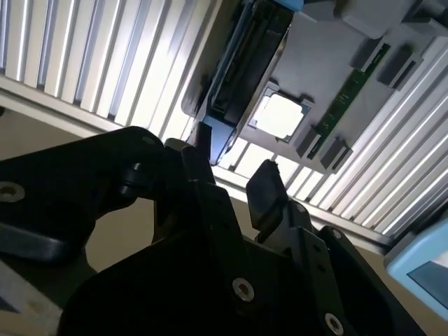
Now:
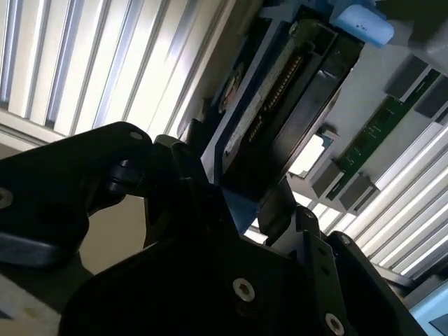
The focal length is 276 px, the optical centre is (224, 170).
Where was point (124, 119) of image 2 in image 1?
[138, 96]
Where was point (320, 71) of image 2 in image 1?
[267, 30]
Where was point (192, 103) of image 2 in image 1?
[192, 81]
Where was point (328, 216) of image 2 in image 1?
[313, 179]
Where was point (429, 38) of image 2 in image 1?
[342, 9]
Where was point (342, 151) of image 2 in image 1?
[320, 118]
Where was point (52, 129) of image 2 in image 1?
[78, 107]
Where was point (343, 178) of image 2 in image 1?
[320, 140]
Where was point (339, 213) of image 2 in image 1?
[322, 176]
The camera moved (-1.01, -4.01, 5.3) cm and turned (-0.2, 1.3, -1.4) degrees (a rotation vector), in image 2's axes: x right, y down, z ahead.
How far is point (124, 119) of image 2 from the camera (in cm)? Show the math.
Same point in image 1: (138, 96)
Lens distortion: small
With the camera's turn undone = (138, 96) rotated by (0.2, -1.3, 1.4) degrees = (133, 92)
Shift in y = 92 - 119 = -27 px
Pixels from centre = 92 - 170 = -78 px
Depth = (focal length · move down - pixels from centre · move ahead) / shift = (276 · (-4.01) - (-78) · 5.3) / (-27) = (-1106.76 - (-413.4)) / (-27) = -693.36 / (-27) = 25.7 cm
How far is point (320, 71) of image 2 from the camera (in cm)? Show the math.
Same point in image 1: (267, 30)
Lens distortion: small
With the camera's turn undone = (267, 30) rotated by (0.2, -1.3, 1.4) degrees = (264, 30)
Shift in x = 264 - 320 = -56 px
Pixels from centre = 264 - 224 = 40 px
Depth = (focal length · move right - pixels from centre · move ahead) / shift = (276 · (-1.01) - 40 · 5.3) / (-56) = (-278.76 - 212) / (-56) = -490.76 / (-56) = 8.8 cm
